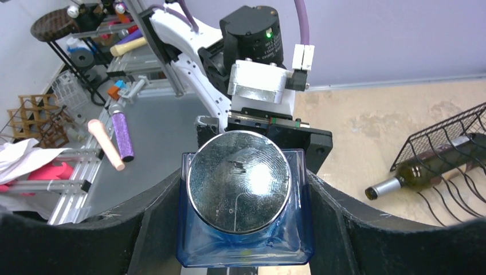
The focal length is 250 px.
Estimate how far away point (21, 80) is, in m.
2.11
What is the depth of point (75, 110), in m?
2.14
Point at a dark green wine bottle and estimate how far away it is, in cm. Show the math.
Location: (414, 177)
Edge pixels: (420, 153), (434, 186)
Apparent size = sqrt((434 - 420)^2 + (186 - 153)^2) = 36 px
Physical size: about 7.2 cm
Depth = focal length * physical size / apparent size = 250 * 7.2 / 36 = 50.0 cm
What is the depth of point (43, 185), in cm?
73.1
